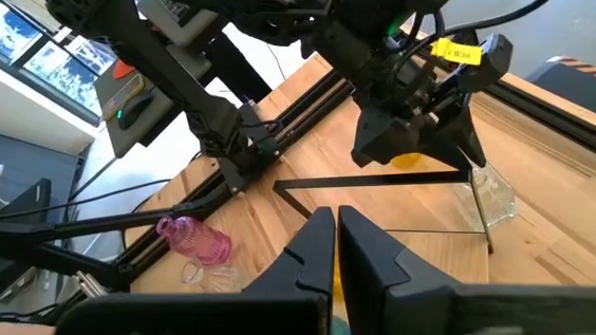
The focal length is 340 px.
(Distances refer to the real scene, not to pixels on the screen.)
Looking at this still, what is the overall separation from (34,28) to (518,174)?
12.471 ft

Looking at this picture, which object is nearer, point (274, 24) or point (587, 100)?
point (274, 24)

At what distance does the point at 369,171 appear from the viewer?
1.798ft

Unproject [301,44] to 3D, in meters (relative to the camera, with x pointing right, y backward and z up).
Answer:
(0.004, -0.352, 0.126)

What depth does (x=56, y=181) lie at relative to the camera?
113.79 inches

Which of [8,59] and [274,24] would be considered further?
[8,59]

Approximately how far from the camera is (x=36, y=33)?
9.807ft

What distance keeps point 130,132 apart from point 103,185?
2100mm

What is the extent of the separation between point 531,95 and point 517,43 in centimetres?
134.1

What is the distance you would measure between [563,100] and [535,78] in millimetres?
1168

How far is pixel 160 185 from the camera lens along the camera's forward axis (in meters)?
0.85

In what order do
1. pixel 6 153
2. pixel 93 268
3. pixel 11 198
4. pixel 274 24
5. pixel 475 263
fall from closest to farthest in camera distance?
pixel 274 24
pixel 475 263
pixel 93 268
pixel 11 198
pixel 6 153

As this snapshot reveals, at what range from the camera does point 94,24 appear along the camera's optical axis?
0.39 metres

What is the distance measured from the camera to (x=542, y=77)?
1359 mm

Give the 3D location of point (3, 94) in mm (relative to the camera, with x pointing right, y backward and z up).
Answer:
(-2419, -2819, 600)

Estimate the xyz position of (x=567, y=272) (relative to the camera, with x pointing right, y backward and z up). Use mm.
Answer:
(282, -355, -109)

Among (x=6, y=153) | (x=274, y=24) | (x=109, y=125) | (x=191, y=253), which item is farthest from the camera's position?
(x=6, y=153)

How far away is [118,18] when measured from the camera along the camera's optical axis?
0.41 m

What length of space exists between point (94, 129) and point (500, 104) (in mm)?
3786

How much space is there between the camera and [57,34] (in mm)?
2852

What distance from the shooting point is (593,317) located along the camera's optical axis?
0.04 meters

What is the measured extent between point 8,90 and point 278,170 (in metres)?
3.27

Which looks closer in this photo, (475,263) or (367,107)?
(367,107)
